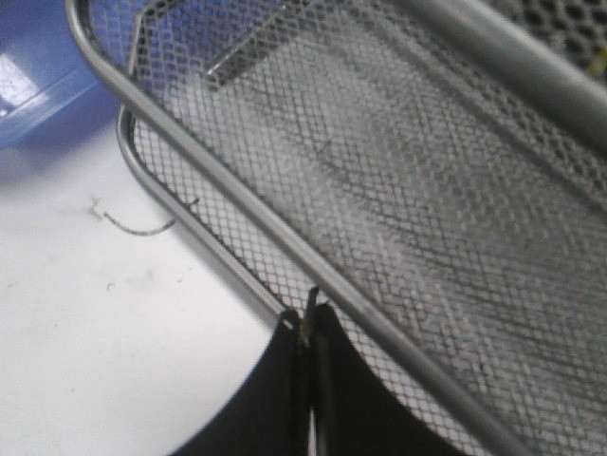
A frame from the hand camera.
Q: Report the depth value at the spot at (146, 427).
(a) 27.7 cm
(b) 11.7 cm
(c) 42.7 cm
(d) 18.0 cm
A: d
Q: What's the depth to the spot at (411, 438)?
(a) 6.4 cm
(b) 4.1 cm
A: a
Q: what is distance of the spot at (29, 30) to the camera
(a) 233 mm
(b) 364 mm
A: a
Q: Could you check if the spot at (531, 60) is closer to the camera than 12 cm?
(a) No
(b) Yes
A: b
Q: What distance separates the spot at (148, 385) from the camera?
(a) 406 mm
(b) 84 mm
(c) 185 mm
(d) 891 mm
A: c
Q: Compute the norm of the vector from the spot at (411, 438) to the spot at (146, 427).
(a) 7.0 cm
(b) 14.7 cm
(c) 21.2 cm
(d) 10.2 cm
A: b
